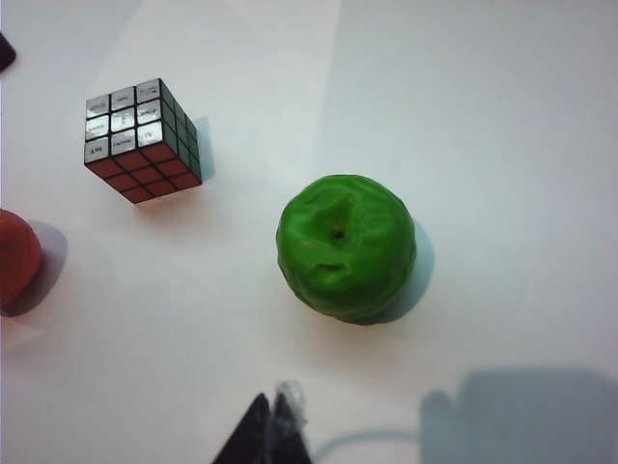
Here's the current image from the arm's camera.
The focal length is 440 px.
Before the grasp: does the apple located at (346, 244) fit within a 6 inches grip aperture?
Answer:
Yes.
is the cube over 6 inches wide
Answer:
No.
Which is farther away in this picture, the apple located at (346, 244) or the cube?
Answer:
cube
